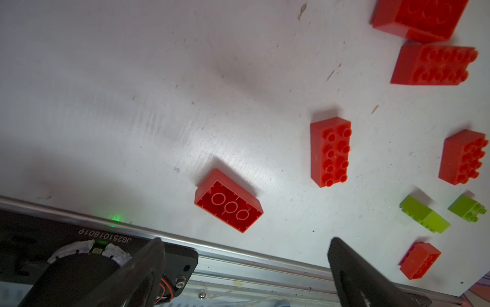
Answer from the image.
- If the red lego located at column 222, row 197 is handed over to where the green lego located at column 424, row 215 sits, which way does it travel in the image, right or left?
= right
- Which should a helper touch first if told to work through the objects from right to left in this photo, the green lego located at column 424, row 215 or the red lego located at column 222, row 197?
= the green lego
